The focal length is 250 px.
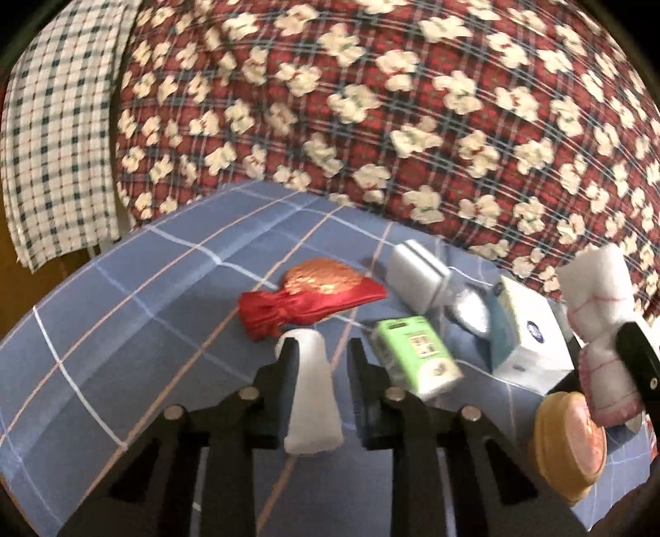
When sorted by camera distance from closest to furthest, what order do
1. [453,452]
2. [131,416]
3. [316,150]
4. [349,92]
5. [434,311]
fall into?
[453,452]
[131,416]
[434,311]
[349,92]
[316,150]

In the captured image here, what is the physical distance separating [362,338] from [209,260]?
16.8 centimetres

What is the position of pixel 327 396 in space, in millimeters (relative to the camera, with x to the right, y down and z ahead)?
(2, 62, 127)

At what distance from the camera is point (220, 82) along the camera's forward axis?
369 millimetres

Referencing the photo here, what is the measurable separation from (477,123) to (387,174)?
17.8cm

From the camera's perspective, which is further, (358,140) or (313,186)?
(313,186)

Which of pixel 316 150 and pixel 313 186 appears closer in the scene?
pixel 316 150

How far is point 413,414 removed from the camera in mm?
67

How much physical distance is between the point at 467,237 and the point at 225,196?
423 mm

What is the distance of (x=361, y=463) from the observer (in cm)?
12.5

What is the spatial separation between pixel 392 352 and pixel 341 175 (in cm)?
33.6

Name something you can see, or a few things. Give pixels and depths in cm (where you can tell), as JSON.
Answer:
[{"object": "round orange lid", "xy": [573, 445]}, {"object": "blue checked sheet", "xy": [123, 331], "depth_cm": 14.9}, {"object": "silver pack", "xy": [416, 276], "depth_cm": 22.2}, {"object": "green tissue pack", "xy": [416, 355], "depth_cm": 17.0}]

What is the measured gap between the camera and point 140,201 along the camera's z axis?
543 millimetres

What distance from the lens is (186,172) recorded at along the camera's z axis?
1.642 ft

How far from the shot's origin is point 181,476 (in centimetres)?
4.4

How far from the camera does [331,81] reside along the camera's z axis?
0.30 metres

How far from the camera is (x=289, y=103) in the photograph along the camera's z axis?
1.132ft

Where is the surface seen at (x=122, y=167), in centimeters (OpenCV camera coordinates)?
(-55.6, -32.0, 48.0)
